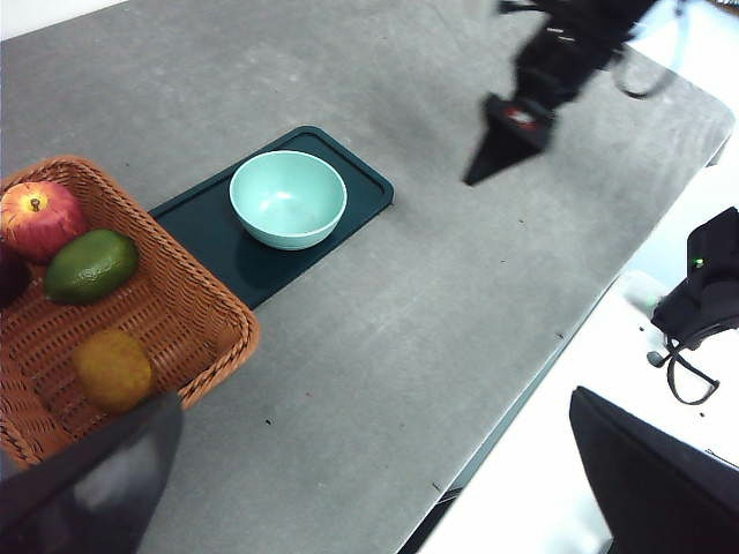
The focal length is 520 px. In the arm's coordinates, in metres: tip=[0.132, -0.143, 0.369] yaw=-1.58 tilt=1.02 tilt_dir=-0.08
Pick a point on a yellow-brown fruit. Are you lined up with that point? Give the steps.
Yellow-brown fruit: pixel (113, 369)
Where the gripper would land if lowered straight down: below the picture
Error right in the picture ~ -0.180 m
Error up in the picture ~ 0.144 m
Picture right, in the arm's axes = (cos(yaw), sin(yaw)) = (cos(-1.58), sin(-1.58)) = (-0.009, -1.000)
Picture up, in the arm's axes = (-sin(yaw), cos(yaw)) = (1.000, -0.009)
Move = error right * picture right + error up * picture up = -0.180 * (-0.009, -1.000) + 0.144 * (1.000, -0.009) = (0.146, 0.179) m
Target = tip + move = (0.132, -0.143) + (0.146, 0.179) = (0.278, 0.036) m
Length of the move = sqrt(0.146**2 + 0.179**2) = 0.231 m
Lined up (within 0.02 m)? 0.231 >= 0.02, so no
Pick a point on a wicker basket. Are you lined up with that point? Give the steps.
Wicker basket: pixel (196, 312)
Where the gripper would land if lowered straight down: below the picture
Error right in the picture ~ -0.135 m
Error up in the picture ~ 0.218 m
Picture right, in the arm's axes = (cos(yaw), sin(yaw)) = (cos(-1.58), sin(-1.58)) = (-0.009, -1.000)
Picture up, in the arm's axes = (-sin(yaw), cos(yaw)) = (1.000, -0.009)
Move = error right * picture right + error up * picture up = -0.135 * (-0.009, -1.000) + 0.218 * (1.000, -0.009) = (0.219, 0.133) m
Target = tip + move = (0.132, -0.143) + (0.219, 0.133) = (0.351, -0.010) m
Length of the move = sqrt(0.219**2 + 0.133**2) = 0.256 m
Lined up (within 0.02 m)? 0.256 >= 0.02, so no
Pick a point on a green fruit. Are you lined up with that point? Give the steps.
Green fruit: pixel (90, 266)
Where the gripper would land if lowered straight down: below the picture
Error right in the picture ~ -0.224 m
Error up in the picture ~ 0.238 m
Picture right, in the arm's axes = (cos(yaw), sin(yaw)) = (cos(-1.58), sin(-1.58)) = (-0.009, -1.000)
Picture up, in the arm's axes = (-sin(yaw), cos(yaw)) = (1.000, -0.009)
Move = error right * picture right + error up * picture up = -0.224 * (-0.009, -1.000) + 0.238 * (1.000, -0.009) = (0.240, 0.222) m
Target = tip + move = (0.132, -0.143) + (0.240, 0.222) = (0.372, 0.079) m
Length of the move = sqrt(0.240**2 + 0.222**2) = 0.327 m
Lined up (within 0.02 m)? 0.327 >= 0.02, so no
